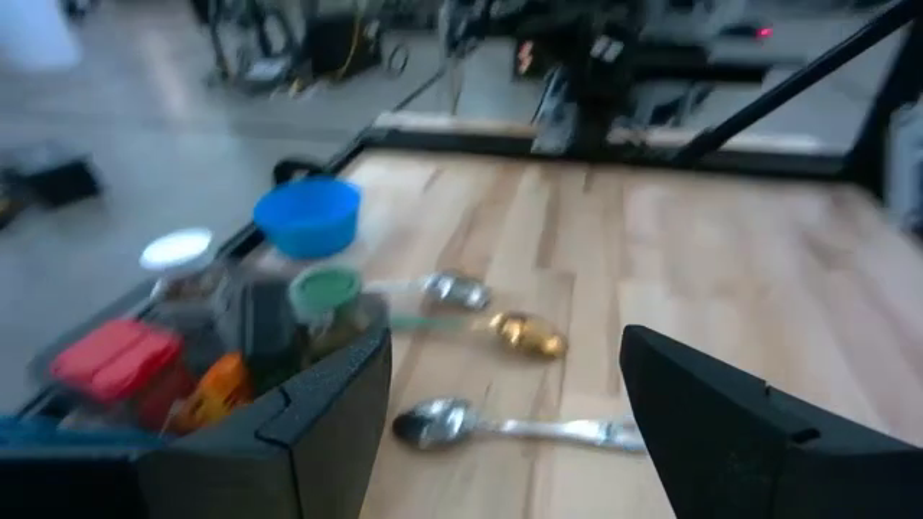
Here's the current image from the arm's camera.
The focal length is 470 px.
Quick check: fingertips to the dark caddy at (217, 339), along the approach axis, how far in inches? 8.5in.
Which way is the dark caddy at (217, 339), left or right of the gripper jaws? Left.
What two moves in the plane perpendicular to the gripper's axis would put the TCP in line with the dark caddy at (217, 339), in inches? 7.9in to the left, 4.7in down.
